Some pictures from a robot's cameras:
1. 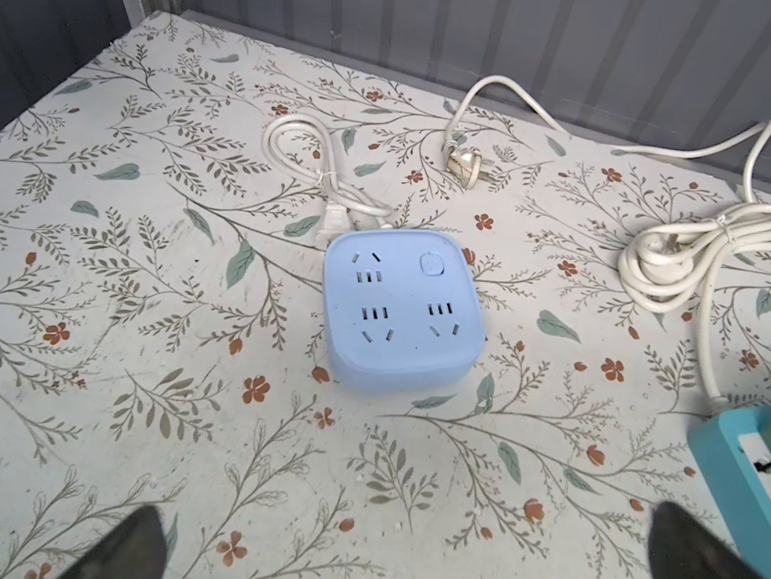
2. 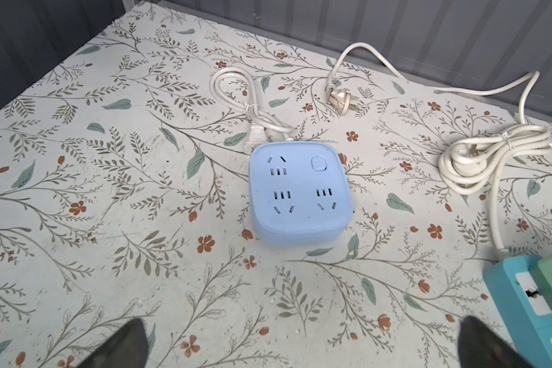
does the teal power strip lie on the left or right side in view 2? right
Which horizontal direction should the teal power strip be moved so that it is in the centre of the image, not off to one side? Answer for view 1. left
